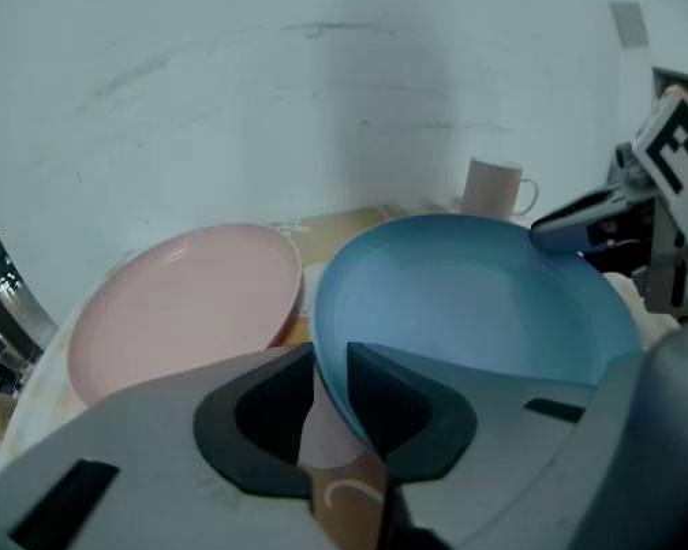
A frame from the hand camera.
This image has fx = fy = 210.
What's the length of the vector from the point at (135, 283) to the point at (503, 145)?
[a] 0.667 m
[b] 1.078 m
a
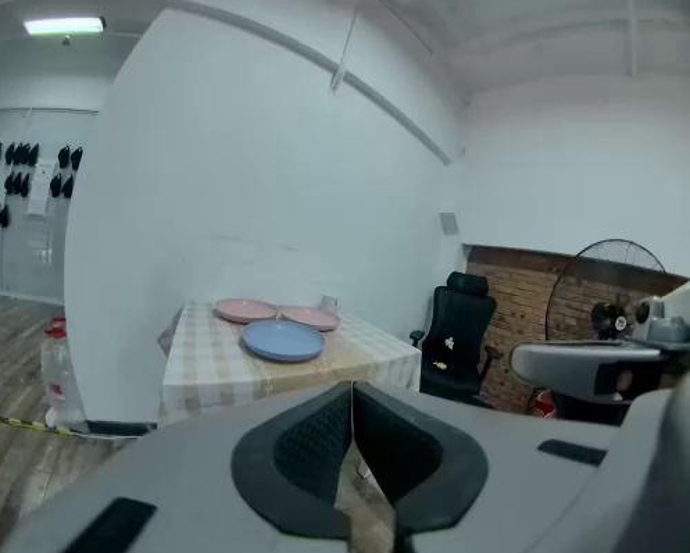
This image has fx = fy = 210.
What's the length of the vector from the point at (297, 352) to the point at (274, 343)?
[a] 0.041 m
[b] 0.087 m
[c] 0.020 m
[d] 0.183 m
b
